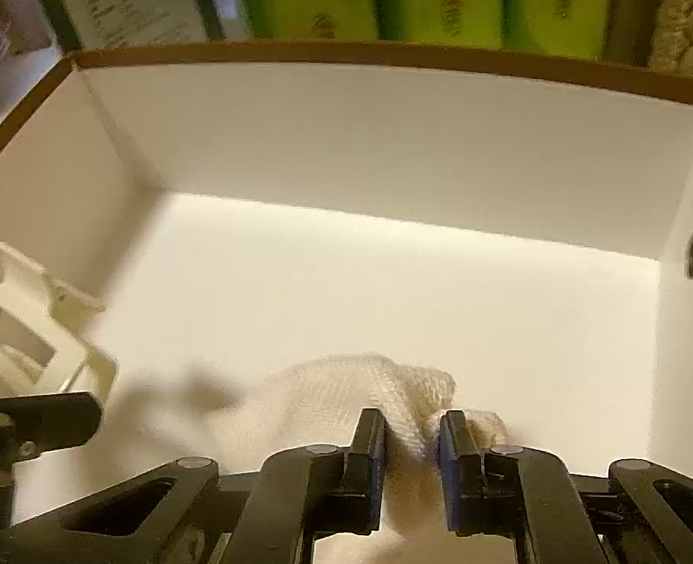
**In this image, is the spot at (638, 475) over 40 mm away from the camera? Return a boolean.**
True

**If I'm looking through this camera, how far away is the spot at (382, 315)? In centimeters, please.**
Approximately 29.8 cm

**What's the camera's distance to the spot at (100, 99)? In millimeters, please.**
Approximately 322 mm

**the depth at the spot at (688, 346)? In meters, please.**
Approximately 0.197 m

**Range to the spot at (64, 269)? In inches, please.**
Approximately 13.2 in

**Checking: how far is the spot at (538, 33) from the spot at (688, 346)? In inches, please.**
Approximately 10.1 in

